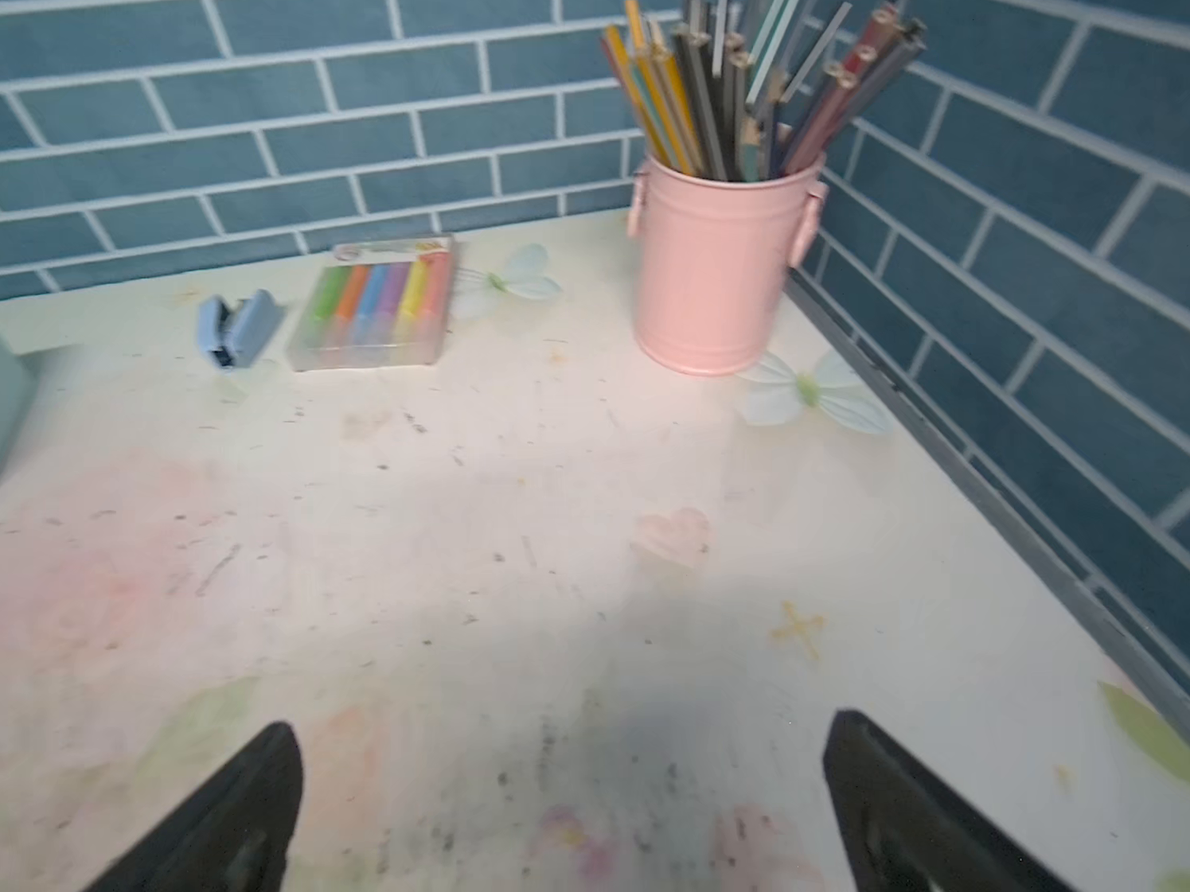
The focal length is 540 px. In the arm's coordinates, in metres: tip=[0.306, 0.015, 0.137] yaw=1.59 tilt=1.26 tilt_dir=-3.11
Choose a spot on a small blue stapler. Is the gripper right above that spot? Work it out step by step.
Small blue stapler: pixel (237, 329)
Spot straight below the gripper: (574, 881)
Offset right in the picture: about -0.219 m
Offset up in the picture: about 0.280 m
Picture right, in the arm's axes = (cos(yaw), sin(yaw)) = (cos(1.59), sin(1.59)) = (-0.019, 1.000)
Picture up, in the arm's axes = (-sin(yaw), cos(yaw)) = (-1.000, -0.019)
Move = offset right * picture right + offset up * picture up = -0.219 * (-0.019, 1.000) + 0.280 * (-1.000, -0.019) = (-0.276, -0.224) m
Target = tip + move = (0.306, 0.015) + (-0.276, -0.224) = (0.030, -0.209) m
Length of the move = sqrt((-0.276)^2 + (-0.224)^2) = 0.355 m
Lined up (within 0.02 m)? 0.355 >= 0.02, so no
